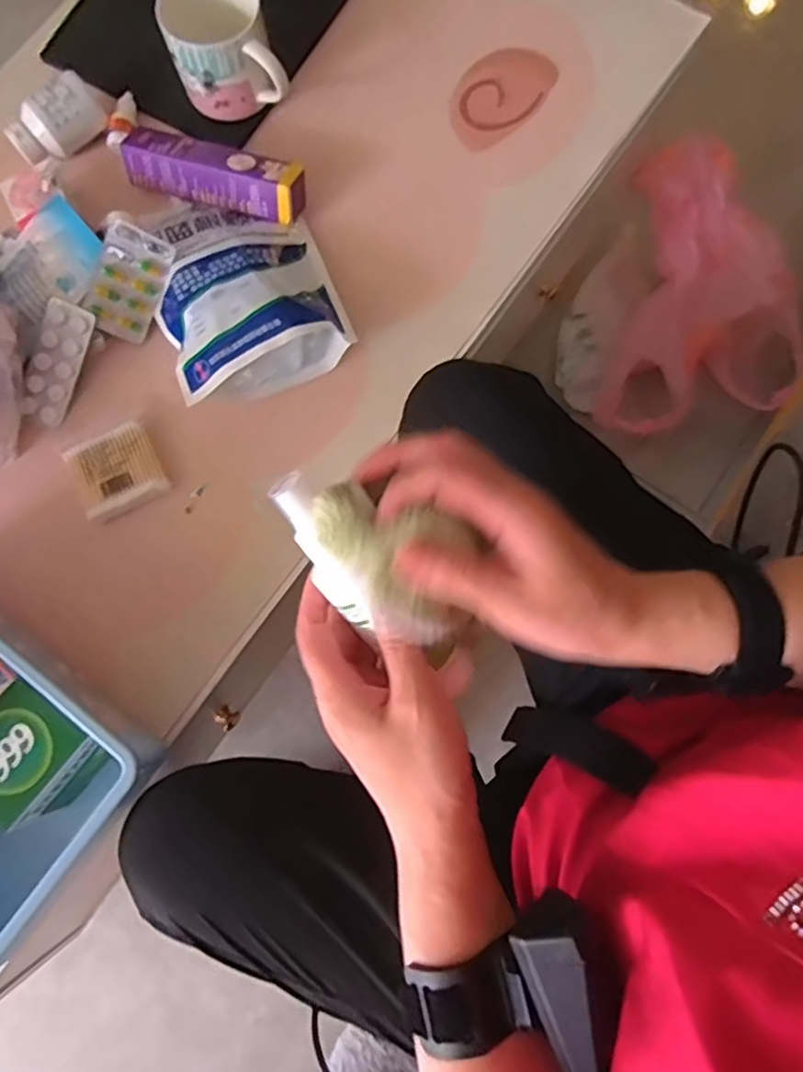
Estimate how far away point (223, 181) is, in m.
0.614
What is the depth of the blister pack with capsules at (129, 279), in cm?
60.2
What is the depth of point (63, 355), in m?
0.603
